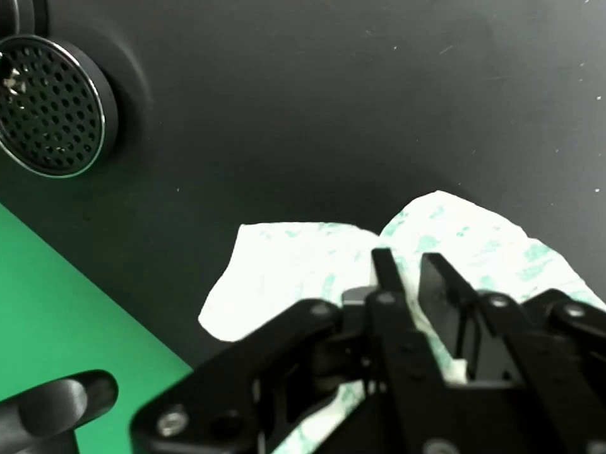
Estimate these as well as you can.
Based on this photo, what's the distance between point <562, 59> and the round perforated dish @ <47, 110>? Measure in mm. A rough figure will do. 322 mm
Say the depth of the round perforated dish @ <47, 110>. Measure in mm. A rough figure will do. 316 mm
Depth of point <478, 419> from the viewer? Measure in mm. A rough figure will do. 84 mm
I'd like the distance from the camera to point <329, 218>. Measure in mm. A rough figure will do. 329 mm
Depth-wise, point <219, 229> or point <589, 308>: which comes first? point <589, 308>
